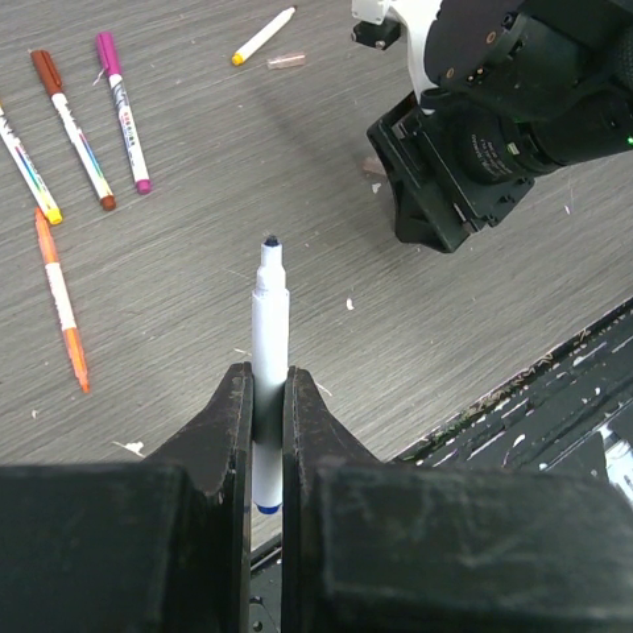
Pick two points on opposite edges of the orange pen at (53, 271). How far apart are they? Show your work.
Real size ≈ 13.6 cm
Opposite edges: (36, 208), (86, 390)
Size in pixels = √((86 - 36)² + (390 - 208)²) = 189 px
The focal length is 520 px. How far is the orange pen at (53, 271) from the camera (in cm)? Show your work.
Depth = focal length · real size / size in pixels = 520 · 13.6 / 189 = 37.4 cm
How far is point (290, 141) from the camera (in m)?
0.427
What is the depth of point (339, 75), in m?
0.452
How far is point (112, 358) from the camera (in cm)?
35.8
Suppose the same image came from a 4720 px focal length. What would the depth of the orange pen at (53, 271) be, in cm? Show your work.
Depth = focal length · real size / size in pixels = 4720 · 13.6 / 189 = 339.6 cm
